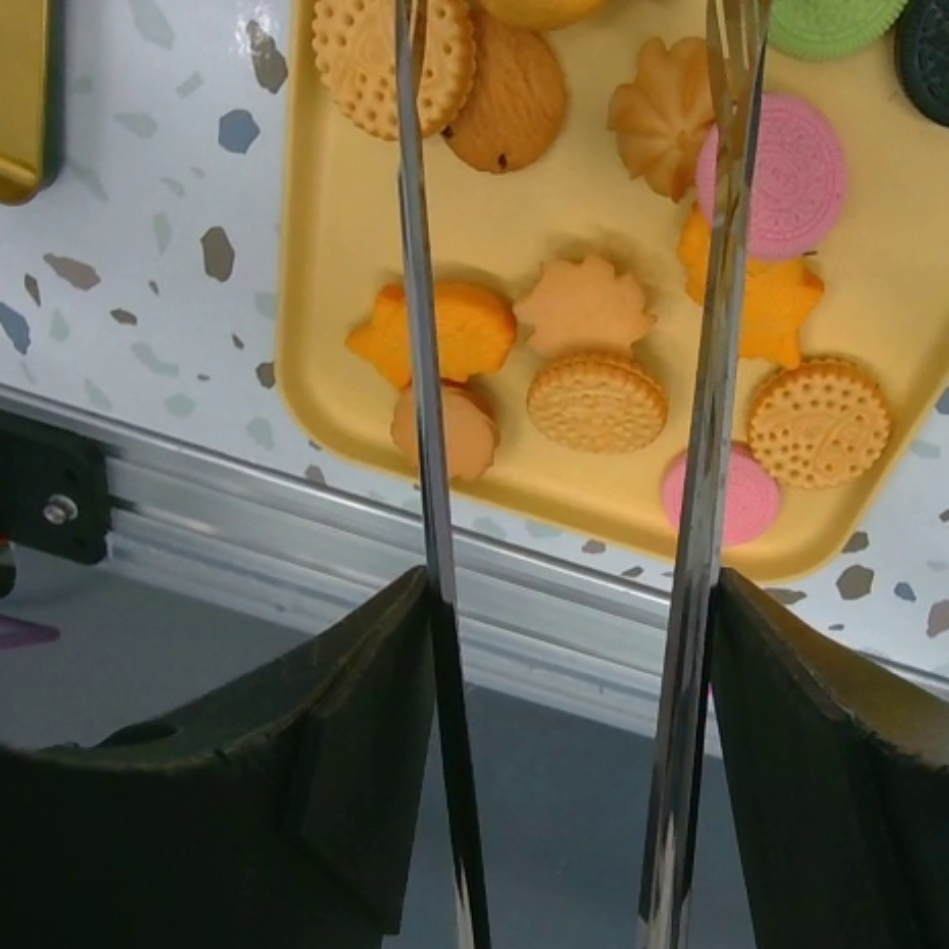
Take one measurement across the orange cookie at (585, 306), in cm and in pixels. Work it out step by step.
Actual span ≈ 4.2 cm
Endpoints: (515, 306), (643, 306)
Span in pixels = 643 - 515 = 128 px
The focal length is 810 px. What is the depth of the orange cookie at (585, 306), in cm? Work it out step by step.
Depth = focal length * actual span / span in pixels = 810 * 4.2 / 128 = 26.6 cm
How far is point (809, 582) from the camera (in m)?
0.331
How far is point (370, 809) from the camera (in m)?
0.097
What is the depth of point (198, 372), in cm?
31.5
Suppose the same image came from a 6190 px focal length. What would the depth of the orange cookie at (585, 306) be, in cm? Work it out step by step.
Depth = focal length * actual span / span in pixels = 6190 * 4.2 / 128 = 203.1 cm
